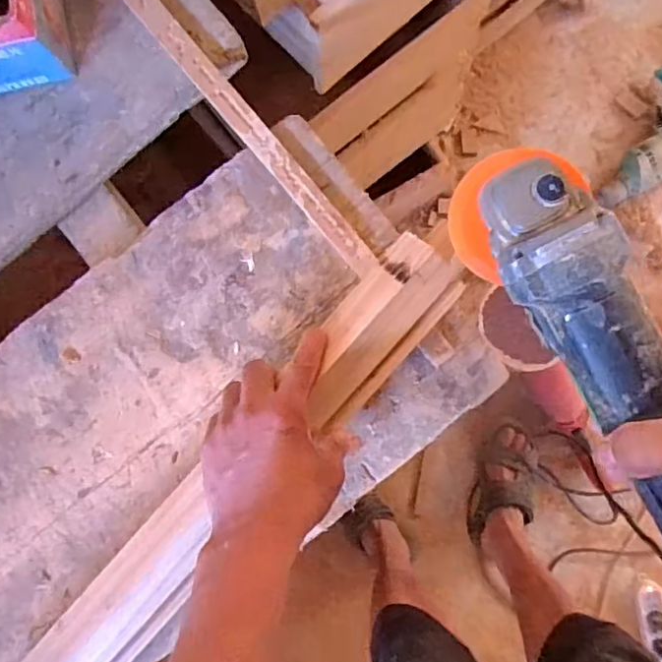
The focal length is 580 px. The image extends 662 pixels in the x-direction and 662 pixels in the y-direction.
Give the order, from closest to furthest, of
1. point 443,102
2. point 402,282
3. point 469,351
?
point 402,282
point 469,351
point 443,102

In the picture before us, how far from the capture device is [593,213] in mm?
326

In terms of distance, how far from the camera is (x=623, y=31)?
3.797 feet

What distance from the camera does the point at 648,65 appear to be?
3.773 feet

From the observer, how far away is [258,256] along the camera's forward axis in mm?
504

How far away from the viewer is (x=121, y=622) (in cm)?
44.0

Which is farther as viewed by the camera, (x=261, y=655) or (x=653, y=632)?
(x=653, y=632)

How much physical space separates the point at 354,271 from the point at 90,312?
0.779 ft

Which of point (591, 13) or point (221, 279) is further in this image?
point (591, 13)

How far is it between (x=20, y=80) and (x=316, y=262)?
0.31m

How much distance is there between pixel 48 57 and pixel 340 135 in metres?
0.41

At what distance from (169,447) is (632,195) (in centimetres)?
102.9

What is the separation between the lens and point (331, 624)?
119.3cm

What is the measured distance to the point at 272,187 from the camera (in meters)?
0.50

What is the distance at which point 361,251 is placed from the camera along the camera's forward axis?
491mm

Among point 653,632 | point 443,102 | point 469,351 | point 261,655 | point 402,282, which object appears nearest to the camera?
point 261,655

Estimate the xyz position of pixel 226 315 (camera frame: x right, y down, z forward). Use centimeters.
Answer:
(-9.2, -1.4, 50.8)

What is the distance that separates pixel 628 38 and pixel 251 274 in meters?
1.07

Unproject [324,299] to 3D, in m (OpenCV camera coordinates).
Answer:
(-0.006, -0.028, 0.501)

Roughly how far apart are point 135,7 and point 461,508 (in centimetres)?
101.2

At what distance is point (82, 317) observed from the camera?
1.674ft

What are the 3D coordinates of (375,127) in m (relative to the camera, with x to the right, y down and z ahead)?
(0.062, -0.291, 0.819)

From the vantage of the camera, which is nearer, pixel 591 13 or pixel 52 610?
pixel 52 610
